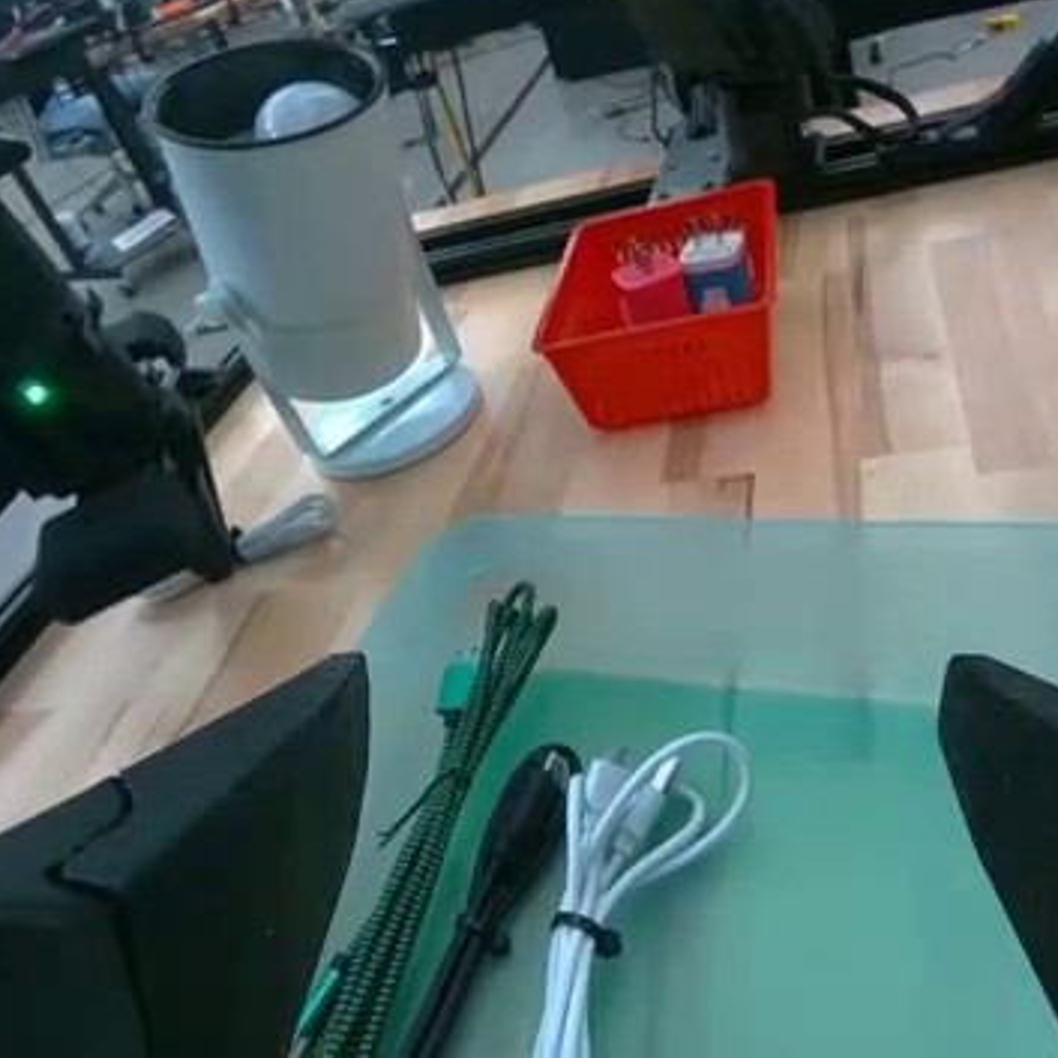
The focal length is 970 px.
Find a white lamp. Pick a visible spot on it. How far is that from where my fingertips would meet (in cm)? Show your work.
Where the fingertips would meet: at (662, 697), depth ≈ 11.0 cm
White lamp: at (310, 235), depth ≈ 43.0 cm
Forward = object depth − fingertip depth = 43.0 − 11.0 = 32.0 cm
Right of the fingertips ≈ -12.6 cm
Down from the fingertips ≈ -14.9 cm
Distance = √(forward² + right² + down²) = √(32.0² + (-12.6)² + (-14.9)²) = 37.5 cm
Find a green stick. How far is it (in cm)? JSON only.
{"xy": [460, 726], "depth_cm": 31.1}
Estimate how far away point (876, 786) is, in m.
0.282
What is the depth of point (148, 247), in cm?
368.0
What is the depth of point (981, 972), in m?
0.234
